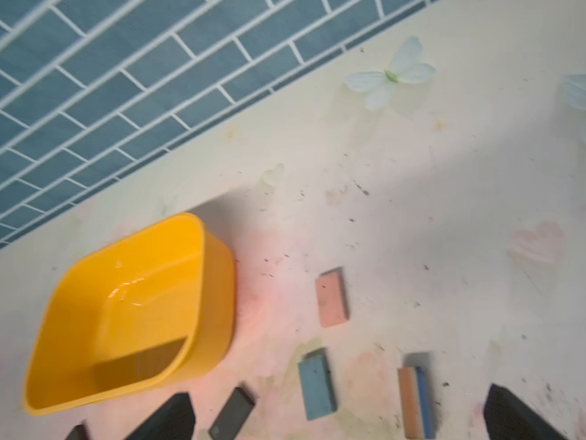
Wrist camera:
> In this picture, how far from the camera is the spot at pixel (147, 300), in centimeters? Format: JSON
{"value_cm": 41.9}
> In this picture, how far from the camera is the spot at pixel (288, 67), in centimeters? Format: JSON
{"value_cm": 46.3}
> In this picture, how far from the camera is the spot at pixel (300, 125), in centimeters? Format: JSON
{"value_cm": 42.4}
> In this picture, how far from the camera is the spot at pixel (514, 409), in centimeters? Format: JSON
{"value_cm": 7.1}
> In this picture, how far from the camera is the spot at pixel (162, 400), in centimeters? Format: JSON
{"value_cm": 34.4}
